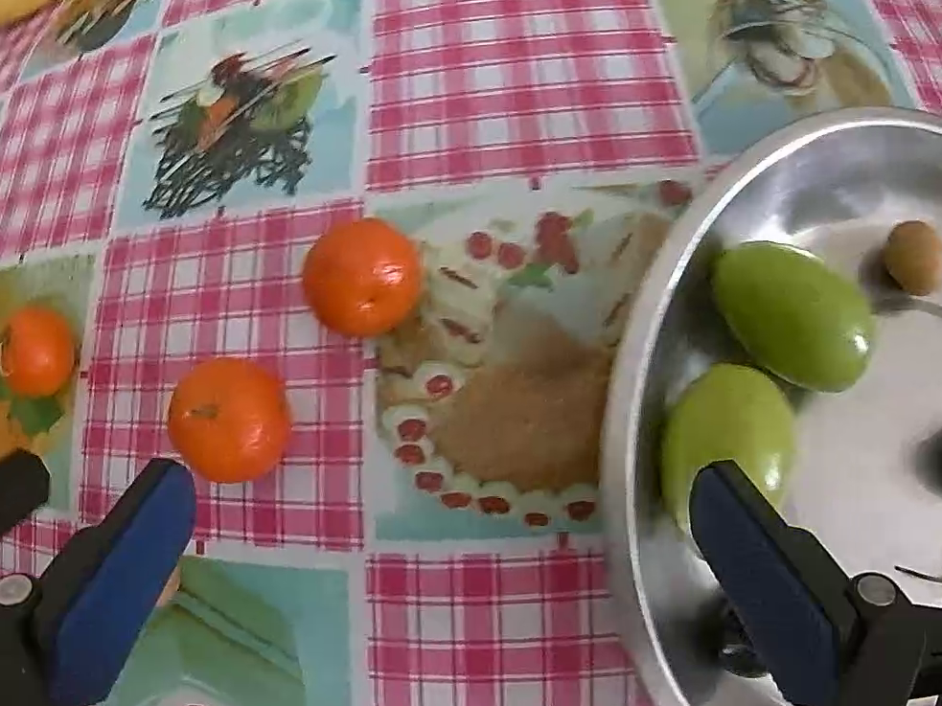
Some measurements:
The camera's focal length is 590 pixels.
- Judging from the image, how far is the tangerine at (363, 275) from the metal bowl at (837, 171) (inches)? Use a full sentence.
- Going straight from the tangerine at (363, 275) to the metal bowl at (837, 171) covers 6.3 in.
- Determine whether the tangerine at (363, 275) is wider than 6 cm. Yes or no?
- no
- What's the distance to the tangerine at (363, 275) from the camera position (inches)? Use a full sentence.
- From where the picture was taken, the tangerine at (363, 275) is about 6.5 in away.
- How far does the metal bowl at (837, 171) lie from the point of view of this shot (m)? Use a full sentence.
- From where the picture was taken, the metal bowl at (837, 171) is about 0.161 m away.
